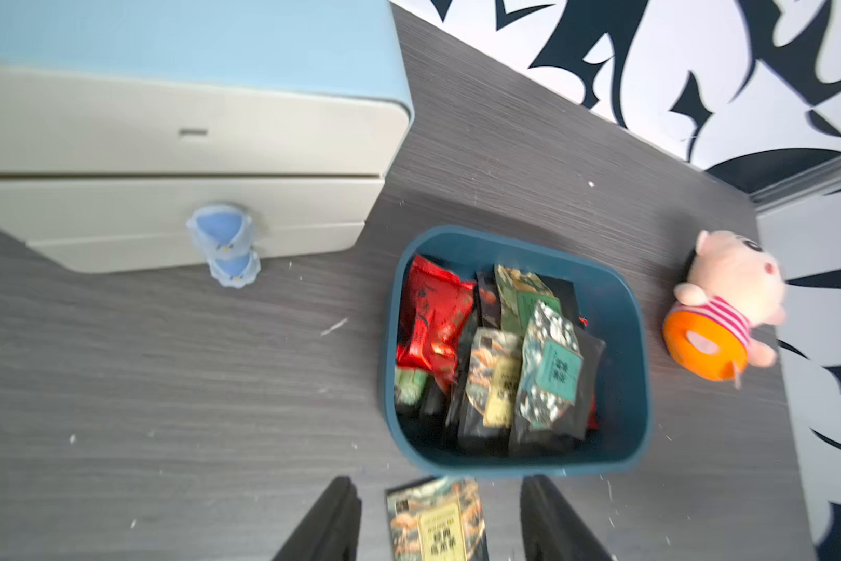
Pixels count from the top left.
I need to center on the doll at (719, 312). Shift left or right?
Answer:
Right!
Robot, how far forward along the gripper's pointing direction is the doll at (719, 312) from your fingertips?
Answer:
Looks like 0.28 metres.
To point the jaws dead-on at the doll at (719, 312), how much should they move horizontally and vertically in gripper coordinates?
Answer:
You'd move 0.32 metres right and 0.10 metres down.
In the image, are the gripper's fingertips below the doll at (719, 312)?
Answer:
Yes.
